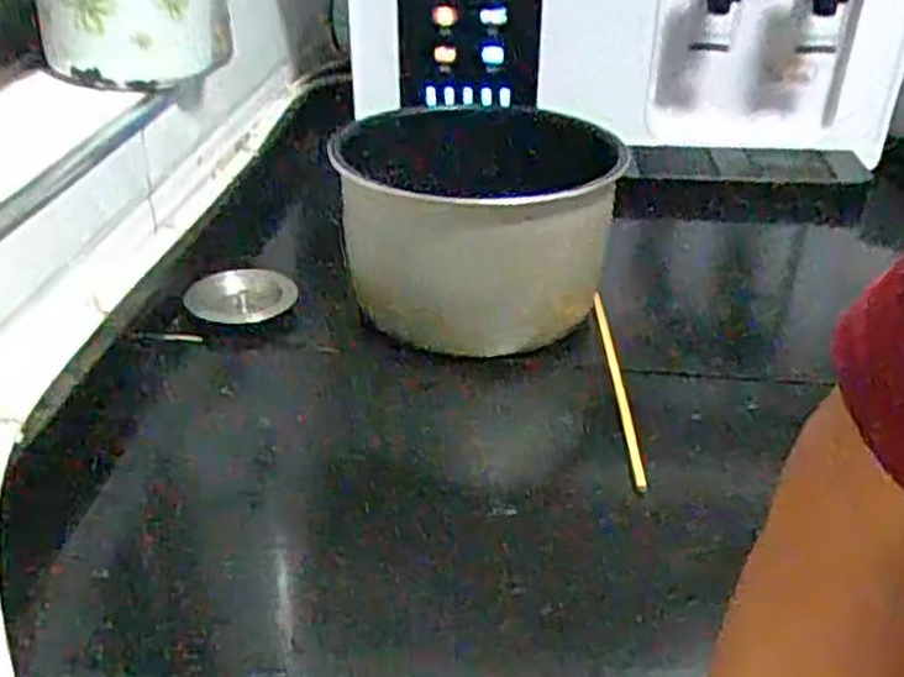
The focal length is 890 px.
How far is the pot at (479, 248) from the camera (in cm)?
68.9
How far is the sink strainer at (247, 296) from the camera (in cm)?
70.7
